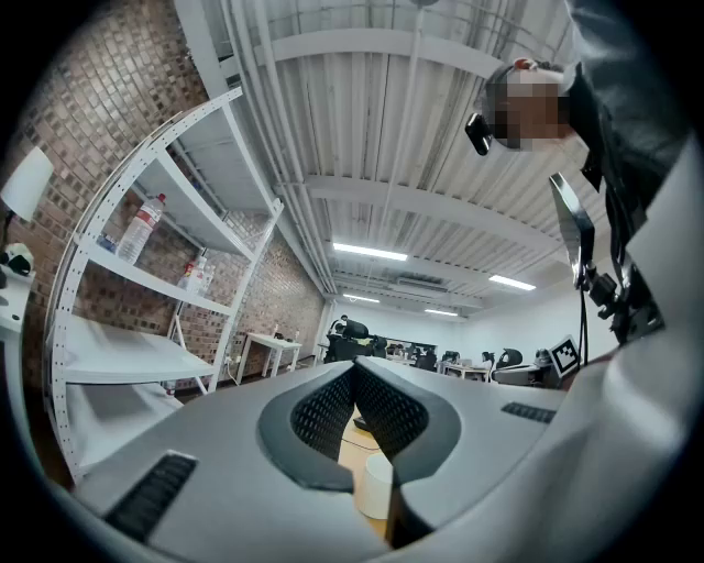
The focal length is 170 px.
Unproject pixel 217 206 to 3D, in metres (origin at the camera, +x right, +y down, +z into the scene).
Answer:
(-1.231, -0.674, 1.171)

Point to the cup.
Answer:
(377,484)

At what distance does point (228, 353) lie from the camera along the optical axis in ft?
5.383

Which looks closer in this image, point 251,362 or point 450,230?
point 251,362

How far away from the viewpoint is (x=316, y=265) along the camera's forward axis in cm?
373.0

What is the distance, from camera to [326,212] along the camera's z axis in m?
2.697

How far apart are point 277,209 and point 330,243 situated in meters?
2.282

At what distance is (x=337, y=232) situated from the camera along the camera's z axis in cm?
316.4

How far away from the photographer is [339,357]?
129.6cm

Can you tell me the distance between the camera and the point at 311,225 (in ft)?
7.944

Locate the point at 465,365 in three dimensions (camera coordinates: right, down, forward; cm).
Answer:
(268.0, 204.0, 329.0)

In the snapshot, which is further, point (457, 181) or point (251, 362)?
point (251, 362)

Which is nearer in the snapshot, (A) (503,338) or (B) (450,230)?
(B) (450,230)

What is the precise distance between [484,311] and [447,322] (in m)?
1.145

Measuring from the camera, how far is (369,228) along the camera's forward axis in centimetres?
284.5

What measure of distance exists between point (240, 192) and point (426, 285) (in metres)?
4.180

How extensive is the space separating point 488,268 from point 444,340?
2431 mm

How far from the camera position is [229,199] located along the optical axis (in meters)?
1.119
